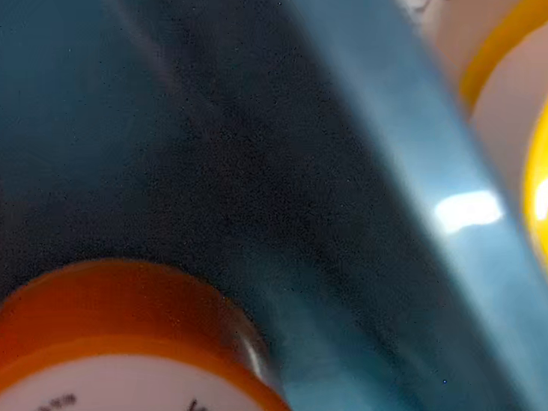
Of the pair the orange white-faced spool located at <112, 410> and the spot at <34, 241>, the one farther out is the spot at <34, 241>.
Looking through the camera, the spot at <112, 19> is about 3.5 in away.
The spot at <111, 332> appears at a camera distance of 2.9 in.
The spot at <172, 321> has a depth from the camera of 3.2 in.
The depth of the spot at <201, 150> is 3.9 in.
